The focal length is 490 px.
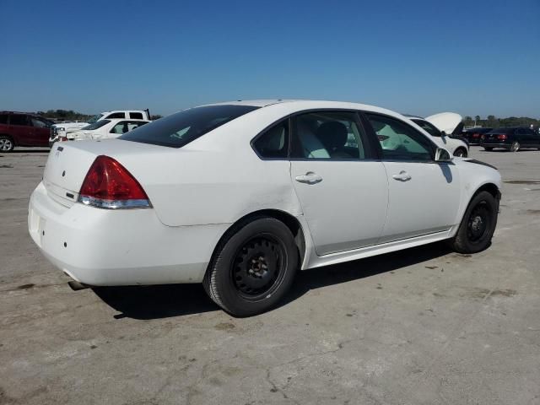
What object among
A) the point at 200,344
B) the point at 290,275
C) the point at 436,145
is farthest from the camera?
the point at 436,145

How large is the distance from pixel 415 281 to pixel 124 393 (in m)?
2.78

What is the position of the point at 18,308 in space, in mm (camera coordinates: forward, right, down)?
(3611, -1860, 785)

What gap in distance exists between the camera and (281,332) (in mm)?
3305

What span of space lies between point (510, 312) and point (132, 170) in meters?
2.98

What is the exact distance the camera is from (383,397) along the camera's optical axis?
2.59m

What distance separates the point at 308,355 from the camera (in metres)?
3.01

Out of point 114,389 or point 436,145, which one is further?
point 436,145

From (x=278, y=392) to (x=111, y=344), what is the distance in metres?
1.15

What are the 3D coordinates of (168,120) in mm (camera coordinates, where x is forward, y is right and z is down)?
(4188, -874, -707)

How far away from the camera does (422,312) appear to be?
12.1 ft

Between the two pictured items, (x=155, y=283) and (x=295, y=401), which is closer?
(x=295, y=401)

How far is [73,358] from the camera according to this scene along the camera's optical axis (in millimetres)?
2904

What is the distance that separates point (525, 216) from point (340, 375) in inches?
233

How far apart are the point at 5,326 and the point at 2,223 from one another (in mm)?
3586

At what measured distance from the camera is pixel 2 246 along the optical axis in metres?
5.26

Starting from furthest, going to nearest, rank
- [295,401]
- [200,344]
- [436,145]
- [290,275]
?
[436,145] > [290,275] > [200,344] > [295,401]

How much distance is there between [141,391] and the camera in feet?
8.45

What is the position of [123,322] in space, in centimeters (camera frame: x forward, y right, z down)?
(340, -102, 84)

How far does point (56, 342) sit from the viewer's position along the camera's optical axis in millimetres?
3088

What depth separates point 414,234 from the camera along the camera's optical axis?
4547 mm

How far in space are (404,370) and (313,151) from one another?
1.76m

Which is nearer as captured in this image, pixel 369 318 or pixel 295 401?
pixel 295 401
